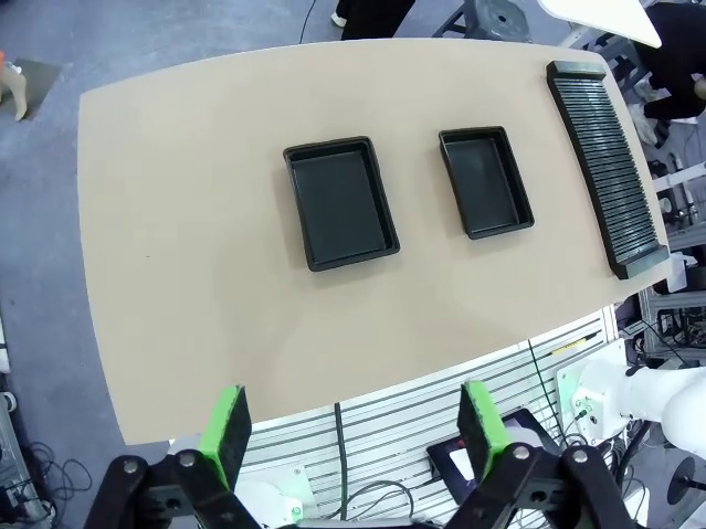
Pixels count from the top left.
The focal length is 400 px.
> Ranking the spot at pixel (212,510) and the spot at pixel (456,126) by distance from the camera, which comes out farther? Answer in JSON.
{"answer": "spot at pixel (456,126)"}
> What is the depth value of the spot at pixel (594,391)? Measure in centimetres. Answer in JSON.
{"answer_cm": 74.5}
> Compute the depth of the spot at pixel (580,42) in camera coordinates. Measure in centimetres. Answer in JSON.
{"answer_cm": 193.1}
> What is the distance between the camera and the spot at pixel (583,246)? Measure in centimetres. Answer in JSON.
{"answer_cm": 69.8}
